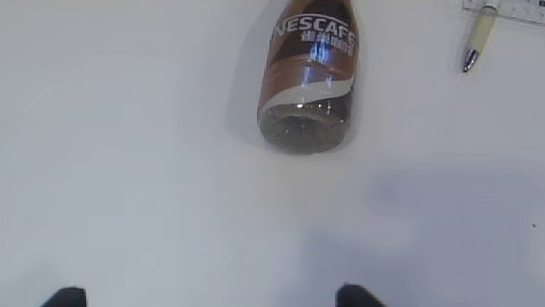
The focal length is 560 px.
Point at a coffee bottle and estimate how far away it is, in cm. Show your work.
Location: (304, 109)
Opposite edges: (273, 33), (357, 46)
Size in the image = √((357 - 273)² + (46 - 33)²) = 85 px
Real size ≈ 5.3 cm
Depth = focal length · real size / size in the image = 560 · 5.3 / 85 = 34.9 cm
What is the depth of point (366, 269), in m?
0.348
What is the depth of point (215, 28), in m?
0.419
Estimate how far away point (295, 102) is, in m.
0.330
